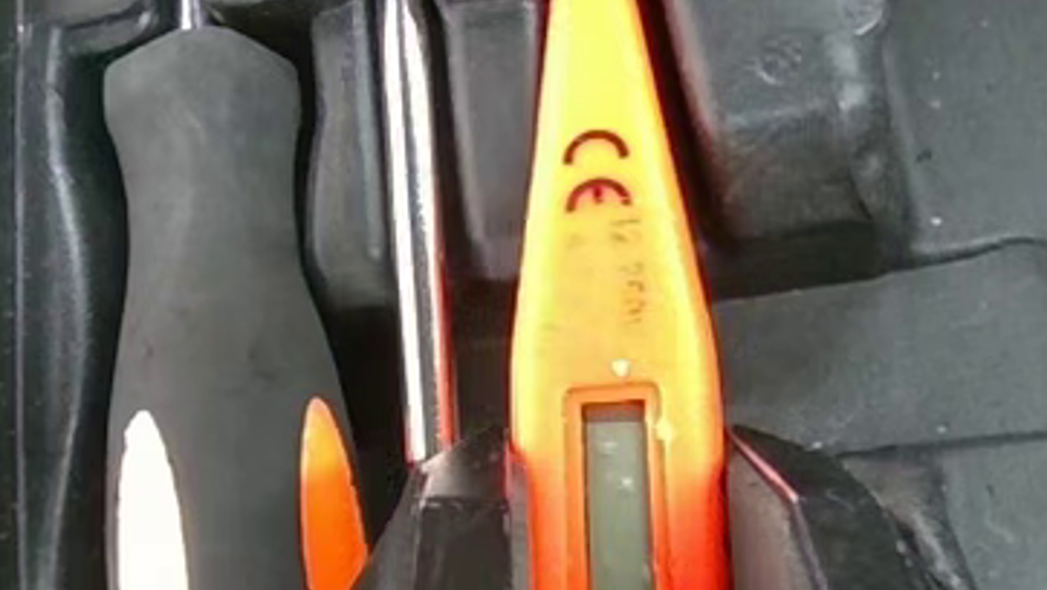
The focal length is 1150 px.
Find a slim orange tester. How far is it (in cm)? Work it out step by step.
Location: (603, 435)
Opposite edges: (516, 488), (721, 481)
Size in the image = √((721 - 516)² + (488 - 481)²) = 205 px
Actual size ≈ 1.6 cm
Distance from the camera = focal length · actual size / size in the image = 1150 · 1.6 / 205 = 9.0 cm
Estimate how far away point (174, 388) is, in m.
0.10
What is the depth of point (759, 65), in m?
0.10
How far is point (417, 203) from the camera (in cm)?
10.3
